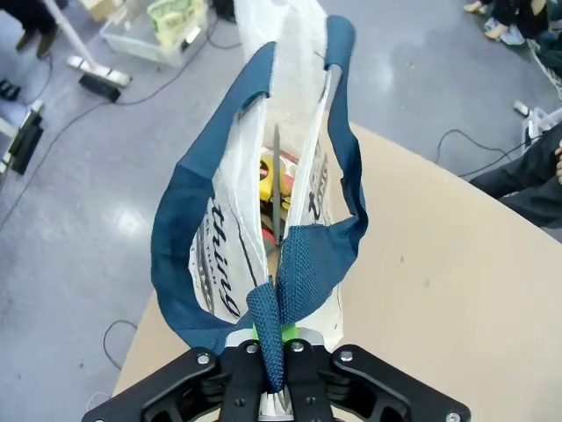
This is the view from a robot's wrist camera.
How much distance separates the camera from the spot at [79, 172], in m? Reply in plain English.
=> Approximately 1.40 metres.
Let me know the depth of the spot at [85, 192]. (in m) Reply in plain English.
=> Its depth is about 1.38 metres.
Estimate the distance that separates the spot at [85, 192] and the spot at [79, 172]. (in m) Reply in plain English.
=> That's roughly 0.12 metres.
Camera-wise, the spot at [144, 95] or the spot at [351, 310], which is closer? Reply in plain English.
=> The spot at [351, 310] is the nearer one.
Would you say the spot at [529, 268] sits under 0.2 metres away from the camera? Reply YES or NO.
=> NO.
